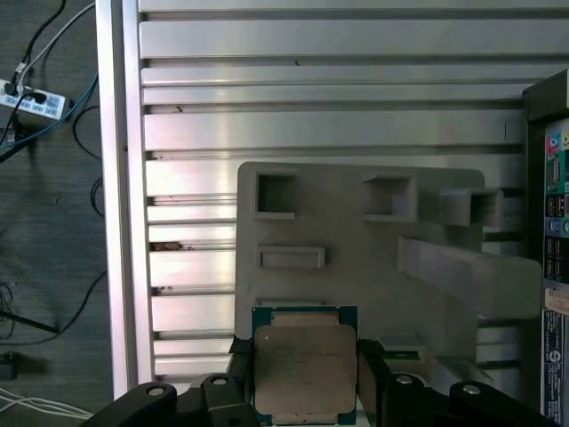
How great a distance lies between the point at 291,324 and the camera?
0.490ft

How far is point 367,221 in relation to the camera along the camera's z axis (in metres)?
0.306

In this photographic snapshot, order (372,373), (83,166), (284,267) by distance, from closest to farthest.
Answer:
(372,373)
(284,267)
(83,166)

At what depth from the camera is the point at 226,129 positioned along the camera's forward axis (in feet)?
1.005

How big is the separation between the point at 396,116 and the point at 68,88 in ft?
3.784

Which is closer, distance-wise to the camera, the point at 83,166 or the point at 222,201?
the point at 222,201

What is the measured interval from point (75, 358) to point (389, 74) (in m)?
1.284

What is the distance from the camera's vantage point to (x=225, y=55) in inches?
11.98

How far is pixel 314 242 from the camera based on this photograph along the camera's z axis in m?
0.306

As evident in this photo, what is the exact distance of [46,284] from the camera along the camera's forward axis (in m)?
1.128

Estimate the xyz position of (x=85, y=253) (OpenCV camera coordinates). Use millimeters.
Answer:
(-635, 114, 1126)

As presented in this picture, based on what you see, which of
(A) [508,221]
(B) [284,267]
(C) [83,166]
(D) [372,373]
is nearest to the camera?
(D) [372,373]

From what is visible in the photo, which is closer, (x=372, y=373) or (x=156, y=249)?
(x=372, y=373)

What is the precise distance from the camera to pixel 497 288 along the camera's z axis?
170mm

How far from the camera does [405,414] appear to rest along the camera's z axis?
0.319 ft

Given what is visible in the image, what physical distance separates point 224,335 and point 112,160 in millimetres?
182

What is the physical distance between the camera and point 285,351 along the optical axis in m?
0.146

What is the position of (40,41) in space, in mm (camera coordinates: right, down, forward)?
(-763, -558, 1095)

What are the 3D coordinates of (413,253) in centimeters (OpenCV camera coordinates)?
(10.3, 2.7, 27.7)

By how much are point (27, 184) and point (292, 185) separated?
115.6 cm

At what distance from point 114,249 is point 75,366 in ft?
3.600

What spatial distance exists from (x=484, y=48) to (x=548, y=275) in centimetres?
20.6
